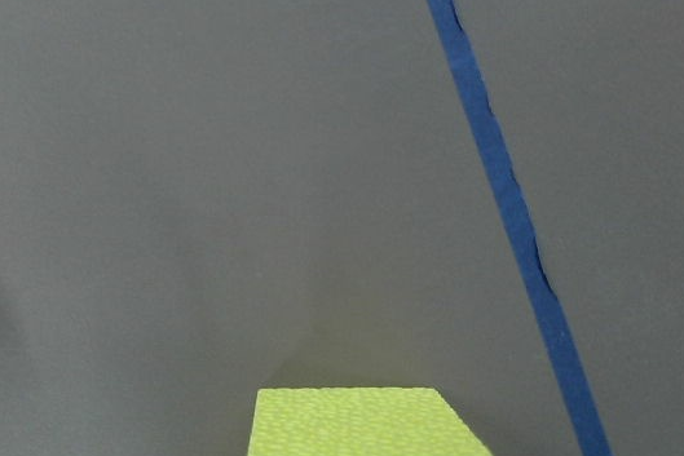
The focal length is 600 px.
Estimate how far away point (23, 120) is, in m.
0.211
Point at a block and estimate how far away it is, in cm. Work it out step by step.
Position in the image: (316, 435)
Edge pixels: (251, 435), (473, 435)
Span in pixels = 473 - 251 = 222 px
Actual span ≈ 5.6 cm
Distance = focal length × actual span / span in pixels = 600 × 5.6 / 222 = 15.1 cm
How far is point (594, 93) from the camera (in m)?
0.221
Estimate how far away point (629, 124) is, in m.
0.221
